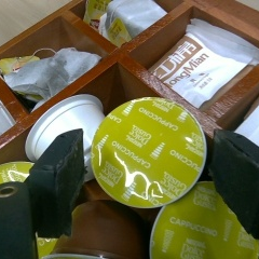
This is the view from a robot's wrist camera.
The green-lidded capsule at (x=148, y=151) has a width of 5.1 cm.
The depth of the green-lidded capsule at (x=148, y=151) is 10.5 cm.
